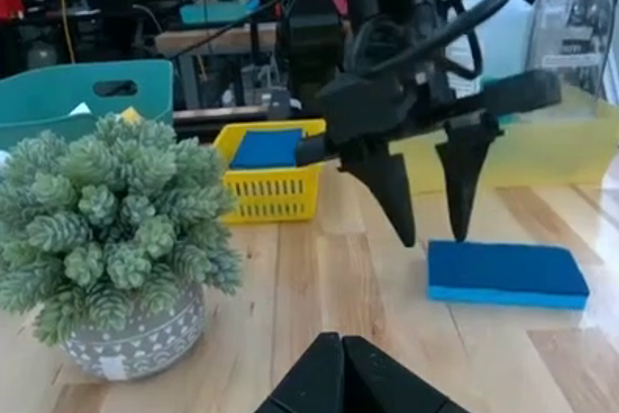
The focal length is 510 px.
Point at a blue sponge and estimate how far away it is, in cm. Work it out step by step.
Location: (505, 274)
Opposite edges: (429, 269), (583, 279)
Apparent size = √((583 − 429)² + (279 − 269)²) = 154 px
True size ≈ 10.4 cm
Depth = focal length × true size ÷ apparent size = 510 × 10.4 ÷ 154 = 34.4 cm
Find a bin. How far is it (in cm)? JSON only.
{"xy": [19, 107], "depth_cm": 58.7}
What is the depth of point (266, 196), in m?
0.461
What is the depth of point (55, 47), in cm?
425.7
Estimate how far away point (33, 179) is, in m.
0.256
